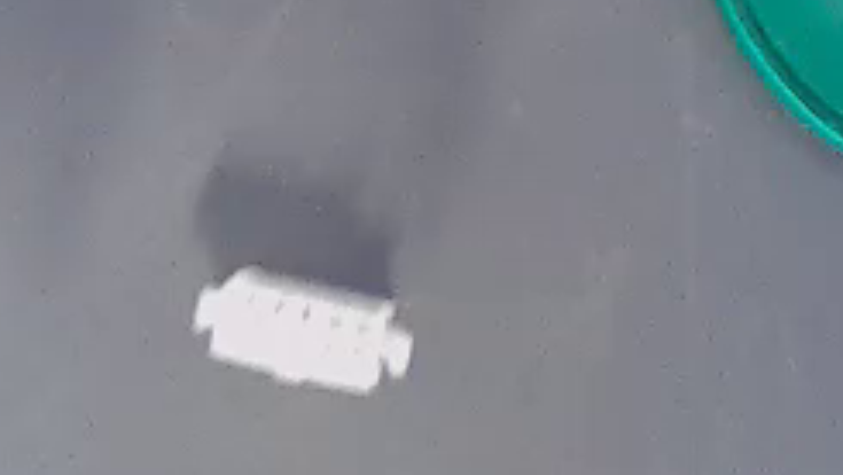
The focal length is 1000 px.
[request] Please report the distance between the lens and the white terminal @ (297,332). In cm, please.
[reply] 13.3 cm.
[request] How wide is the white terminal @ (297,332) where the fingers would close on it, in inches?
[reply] 0.6 in.
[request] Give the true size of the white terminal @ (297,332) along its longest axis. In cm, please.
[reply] 3.0 cm.
